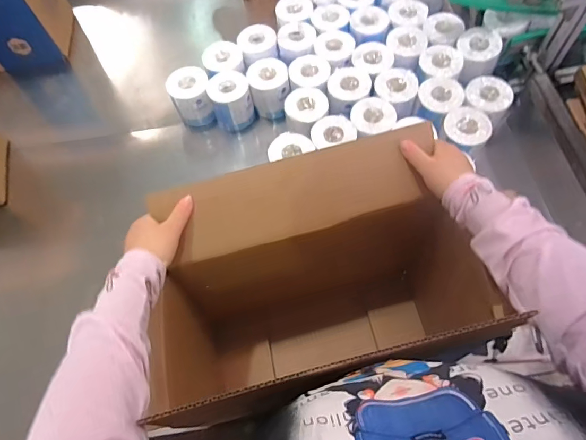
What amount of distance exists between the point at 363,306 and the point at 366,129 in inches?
15.03

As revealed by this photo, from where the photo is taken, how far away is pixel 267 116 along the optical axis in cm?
109.0

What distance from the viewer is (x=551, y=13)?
3.243 feet

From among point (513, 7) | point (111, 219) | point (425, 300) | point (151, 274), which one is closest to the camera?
point (151, 274)

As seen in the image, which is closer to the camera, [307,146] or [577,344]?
[577,344]

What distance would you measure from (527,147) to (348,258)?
1.715 ft

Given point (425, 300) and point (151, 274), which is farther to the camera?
point (425, 300)

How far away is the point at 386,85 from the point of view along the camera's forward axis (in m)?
0.983

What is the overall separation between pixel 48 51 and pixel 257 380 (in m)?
1.095

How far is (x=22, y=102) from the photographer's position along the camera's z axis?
1.348 meters

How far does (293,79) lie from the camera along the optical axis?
100.5 cm

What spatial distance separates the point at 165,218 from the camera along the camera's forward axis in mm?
542

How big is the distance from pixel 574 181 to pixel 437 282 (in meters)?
0.395

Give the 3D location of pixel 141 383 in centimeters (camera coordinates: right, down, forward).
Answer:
(-14.9, 16.1, 41.0)

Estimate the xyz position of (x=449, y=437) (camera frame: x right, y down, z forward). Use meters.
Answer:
(0.103, 0.143, 0.274)

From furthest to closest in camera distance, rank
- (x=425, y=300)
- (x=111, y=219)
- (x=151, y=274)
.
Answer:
(x=111, y=219), (x=425, y=300), (x=151, y=274)

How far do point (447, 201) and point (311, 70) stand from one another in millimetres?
596

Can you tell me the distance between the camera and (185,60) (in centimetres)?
176.8

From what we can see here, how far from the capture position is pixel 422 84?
98.1 cm

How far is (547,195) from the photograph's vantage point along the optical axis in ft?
3.100

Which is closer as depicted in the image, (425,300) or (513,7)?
(425,300)

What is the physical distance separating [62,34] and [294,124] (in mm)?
799

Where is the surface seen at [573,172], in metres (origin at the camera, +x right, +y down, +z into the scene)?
(0.563, -0.095, 0.839)
